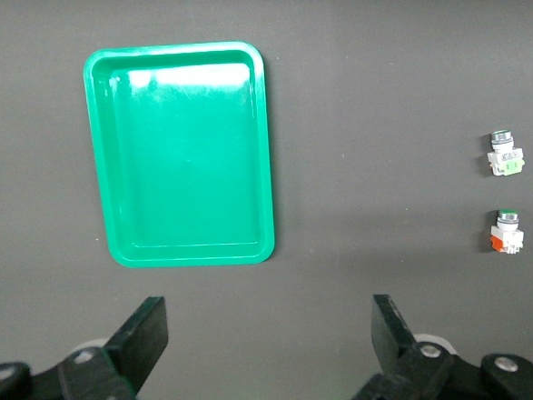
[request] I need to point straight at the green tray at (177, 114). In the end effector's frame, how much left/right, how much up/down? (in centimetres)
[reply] left by 16.8, up by 13.9
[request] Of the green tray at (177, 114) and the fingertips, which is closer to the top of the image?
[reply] the green tray at (177, 114)
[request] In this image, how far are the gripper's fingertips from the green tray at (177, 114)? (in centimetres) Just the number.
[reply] 44.7
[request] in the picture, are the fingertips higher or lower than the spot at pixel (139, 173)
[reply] lower
